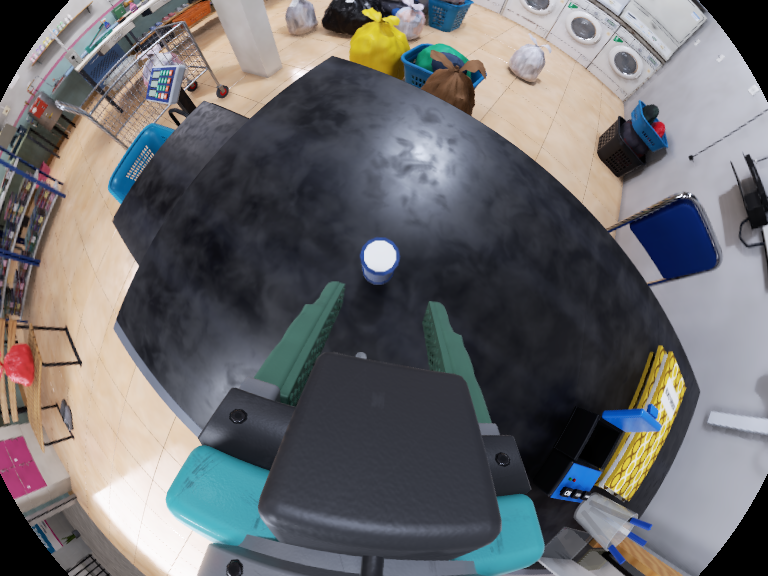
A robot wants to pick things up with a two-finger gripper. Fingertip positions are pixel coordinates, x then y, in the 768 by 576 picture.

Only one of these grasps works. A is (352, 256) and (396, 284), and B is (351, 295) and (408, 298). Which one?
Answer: A

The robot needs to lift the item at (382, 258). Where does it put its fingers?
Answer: [[350, 265], [406, 263]]

